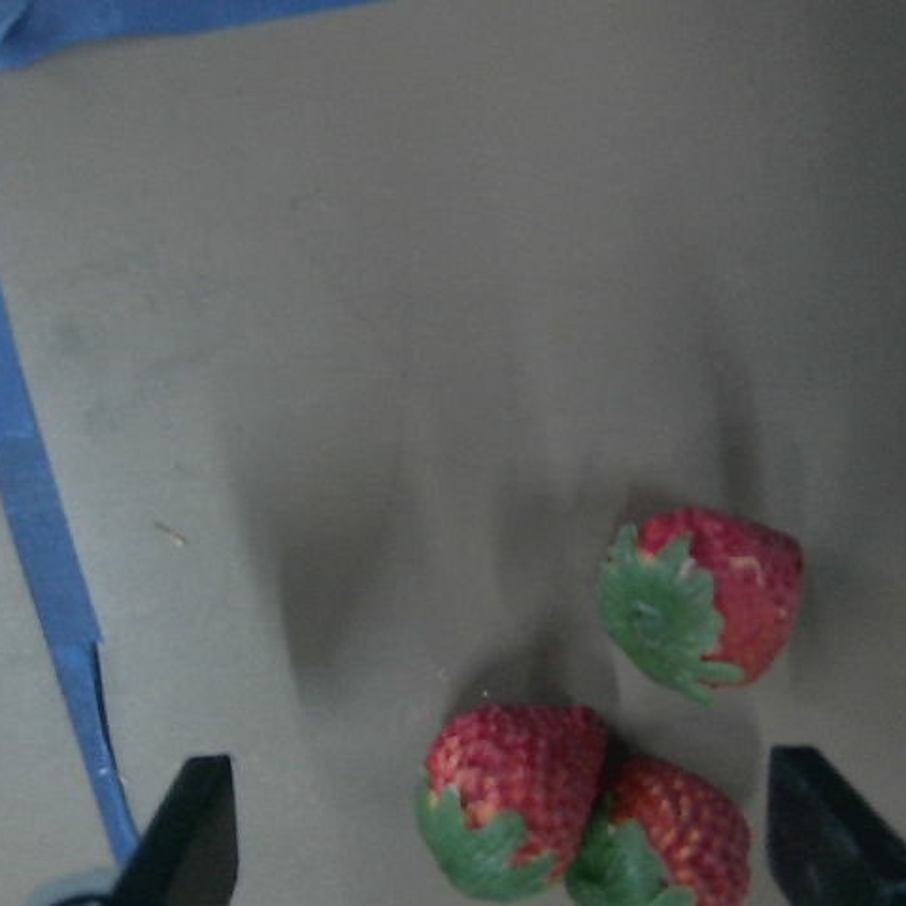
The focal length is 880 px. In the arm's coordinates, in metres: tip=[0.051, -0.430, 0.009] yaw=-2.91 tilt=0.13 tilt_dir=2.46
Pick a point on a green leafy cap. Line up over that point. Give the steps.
Green leafy cap: pixel (655, 595)
Where the gripper would land: (495, 771)
Gap right in the picture ≈ 0.024 m
Gap up in the picture ≈ 0.037 m
Picture right, in the arm's axes = (cos(yaw), sin(yaw)) = (cos(-2.91), sin(-2.91)) = (-0.973, -0.230)
Picture up, in the arm's axes = (-sin(yaw), cos(yaw)) = (0.230, -0.973)
Move = gap right × picture right + gap up × picture up = 0.024 × (-0.973, -0.230) + 0.037 × (0.230, -0.973) = (-0.015, -0.042) m
Goal = tip + move = (0.051, -0.430) + (-0.015, -0.042) = (0.036, -0.472) m
Length of the move = √((-0.015)² + (-0.042)²) = 0.045 m
Lined up to begin with (within 0.02 m)? 0.045 ≥ 0.02, so no
